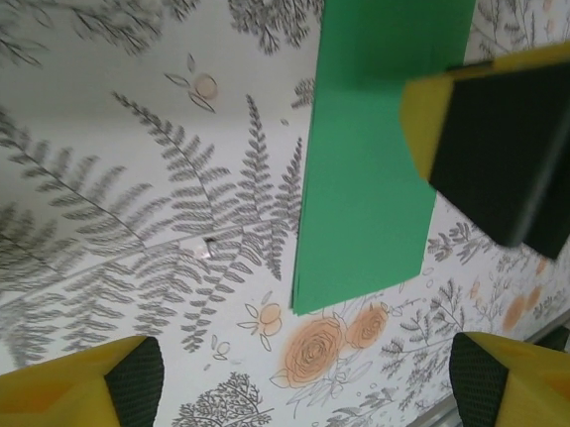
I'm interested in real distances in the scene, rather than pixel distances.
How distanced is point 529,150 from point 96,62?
122 mm

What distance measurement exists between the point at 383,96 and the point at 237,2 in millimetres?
79

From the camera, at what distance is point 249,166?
0.144m

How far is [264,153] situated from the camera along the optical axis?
0.145 metres

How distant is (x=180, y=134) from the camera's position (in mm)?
125

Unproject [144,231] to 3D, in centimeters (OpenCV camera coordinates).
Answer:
(-4.6, 0.6, 12.8)

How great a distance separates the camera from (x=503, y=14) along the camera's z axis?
0.676 ft

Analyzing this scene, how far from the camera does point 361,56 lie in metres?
0.158

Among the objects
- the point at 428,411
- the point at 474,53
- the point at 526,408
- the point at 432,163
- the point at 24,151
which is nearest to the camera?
the point at 526,408

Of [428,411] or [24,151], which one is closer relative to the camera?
[24,151]

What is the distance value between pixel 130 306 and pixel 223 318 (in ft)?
0.128

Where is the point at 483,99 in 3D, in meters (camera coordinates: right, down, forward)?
(0.058, -0.033, 0.110)

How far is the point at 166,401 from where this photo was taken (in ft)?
0.509

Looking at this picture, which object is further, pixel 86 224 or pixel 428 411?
pixel 428 411

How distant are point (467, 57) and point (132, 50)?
170 mm

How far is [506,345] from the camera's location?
79mm

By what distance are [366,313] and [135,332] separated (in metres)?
0.127

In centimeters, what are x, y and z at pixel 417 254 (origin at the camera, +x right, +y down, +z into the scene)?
(7.9, 2.4, 22.7)

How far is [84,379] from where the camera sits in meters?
0.070

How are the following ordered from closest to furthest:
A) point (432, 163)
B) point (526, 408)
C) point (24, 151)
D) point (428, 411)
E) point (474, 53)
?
point (526, 408), point (24, 151), point (432, 163), point (474, 53), point (428, 411)

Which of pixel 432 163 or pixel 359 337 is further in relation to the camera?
pixel 359 337

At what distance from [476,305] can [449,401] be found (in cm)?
9.6

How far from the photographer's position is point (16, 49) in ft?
0.313
